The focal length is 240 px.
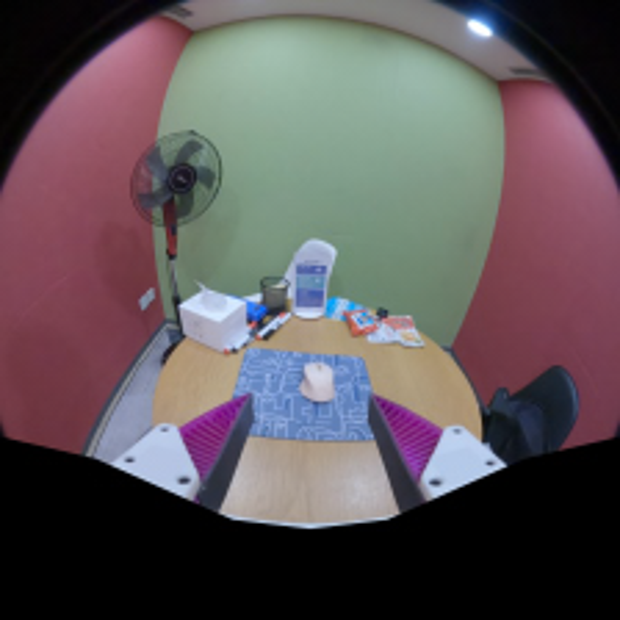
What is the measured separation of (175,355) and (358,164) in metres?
1.302

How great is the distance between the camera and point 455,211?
129.4cm

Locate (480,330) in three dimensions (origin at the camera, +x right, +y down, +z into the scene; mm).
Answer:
(1273, 162, 1483)

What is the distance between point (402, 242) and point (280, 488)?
147.0 centimetres

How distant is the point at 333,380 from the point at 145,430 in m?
1.153

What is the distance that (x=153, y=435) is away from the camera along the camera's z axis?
0.082 metres

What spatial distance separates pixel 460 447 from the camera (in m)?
0.076

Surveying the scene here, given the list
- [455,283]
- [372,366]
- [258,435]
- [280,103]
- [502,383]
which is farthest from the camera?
[455,283]

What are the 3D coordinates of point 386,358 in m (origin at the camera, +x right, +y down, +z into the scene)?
(0.206, 0.134, 0.631)

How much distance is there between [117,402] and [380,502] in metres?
1.505

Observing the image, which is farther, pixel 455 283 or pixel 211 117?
pixel 455 283

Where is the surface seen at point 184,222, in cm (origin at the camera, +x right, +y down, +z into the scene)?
(-60.1, -41.1, 98.8)

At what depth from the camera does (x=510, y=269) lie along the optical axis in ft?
3.830

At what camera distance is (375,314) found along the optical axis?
82.6 centimetres

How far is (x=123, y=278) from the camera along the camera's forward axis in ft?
3.727

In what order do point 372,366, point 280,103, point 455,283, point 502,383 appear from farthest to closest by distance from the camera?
point 455,283, point 502,383, point 280,103, point 372,366

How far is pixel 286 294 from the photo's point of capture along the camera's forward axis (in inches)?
29.40

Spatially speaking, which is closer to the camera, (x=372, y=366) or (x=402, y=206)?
(x=372, y=366)

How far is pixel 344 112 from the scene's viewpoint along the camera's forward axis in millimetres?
1014

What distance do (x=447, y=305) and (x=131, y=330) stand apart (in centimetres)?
227.8

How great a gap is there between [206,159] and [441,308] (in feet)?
5.925

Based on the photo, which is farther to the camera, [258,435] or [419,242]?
[419,242]

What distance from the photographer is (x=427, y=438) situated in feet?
0.304
